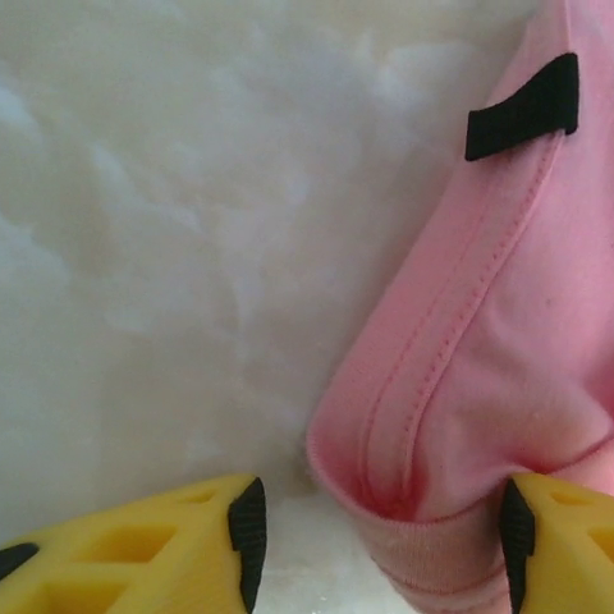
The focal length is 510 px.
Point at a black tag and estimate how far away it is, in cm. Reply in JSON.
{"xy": [543, 108], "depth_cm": 9.5}
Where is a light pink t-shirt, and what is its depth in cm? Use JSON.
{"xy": [585, 322], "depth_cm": 10.5}
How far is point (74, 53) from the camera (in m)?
0.082
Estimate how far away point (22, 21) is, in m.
0.079
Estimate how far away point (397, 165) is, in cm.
10.6
